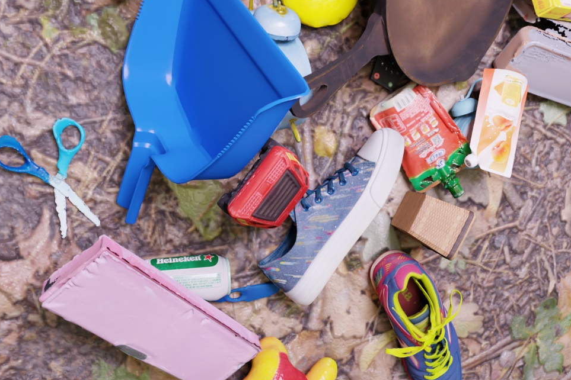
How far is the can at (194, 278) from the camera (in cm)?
60.8
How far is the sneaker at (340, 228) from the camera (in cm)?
63.2
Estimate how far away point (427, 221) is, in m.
0.635
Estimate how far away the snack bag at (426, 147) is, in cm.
66.5
